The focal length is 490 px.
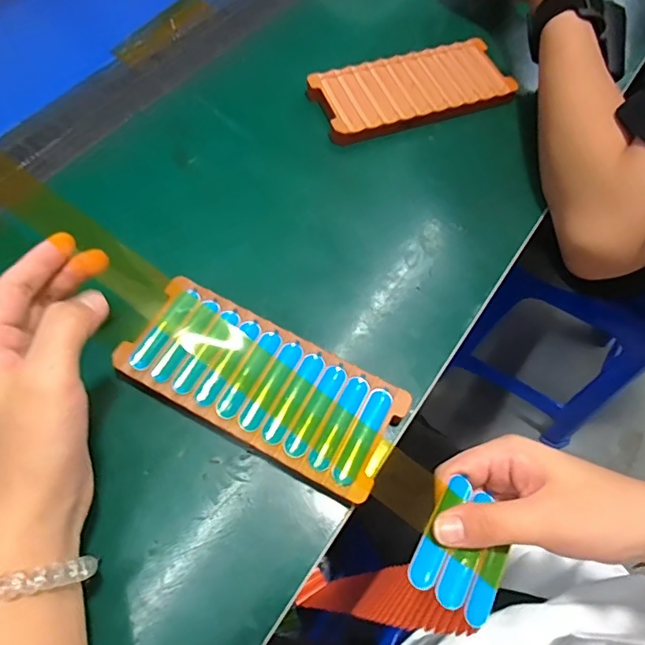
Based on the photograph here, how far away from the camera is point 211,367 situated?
306 millimetres

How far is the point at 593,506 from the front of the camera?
252 mm

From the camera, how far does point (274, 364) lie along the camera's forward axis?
0.31 m

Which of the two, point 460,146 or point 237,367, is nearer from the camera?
point 237,367

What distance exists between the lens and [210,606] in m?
0.26

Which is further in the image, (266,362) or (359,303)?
(359,303)

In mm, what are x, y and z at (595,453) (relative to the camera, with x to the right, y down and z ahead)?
(618, 297, 1113)

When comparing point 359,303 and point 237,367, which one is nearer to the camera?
point 237,367

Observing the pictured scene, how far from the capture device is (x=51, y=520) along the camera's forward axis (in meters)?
0.21

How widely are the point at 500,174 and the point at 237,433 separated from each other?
0.30m

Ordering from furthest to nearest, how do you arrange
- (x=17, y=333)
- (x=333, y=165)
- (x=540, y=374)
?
(x=540, y=374), (x=333, y=165), (x=17, y=333)

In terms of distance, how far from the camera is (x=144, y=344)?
1.021 ft

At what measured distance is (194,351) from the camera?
31.1 cm

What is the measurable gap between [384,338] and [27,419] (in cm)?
21.6

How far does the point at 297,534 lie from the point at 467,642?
0.18 m

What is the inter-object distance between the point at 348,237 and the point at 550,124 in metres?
0.18

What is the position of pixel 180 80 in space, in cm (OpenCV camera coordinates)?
(-12.8, -21.8, 44.4)

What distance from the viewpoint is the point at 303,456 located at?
0.937 feet

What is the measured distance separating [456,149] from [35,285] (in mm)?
336

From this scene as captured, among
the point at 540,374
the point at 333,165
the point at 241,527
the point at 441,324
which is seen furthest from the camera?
the point at 540,374

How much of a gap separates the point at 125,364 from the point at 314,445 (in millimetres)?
127

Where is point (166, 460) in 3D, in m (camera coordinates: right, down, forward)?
(-0.093, 0.083, 0.295)

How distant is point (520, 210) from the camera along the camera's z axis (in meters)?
0.40
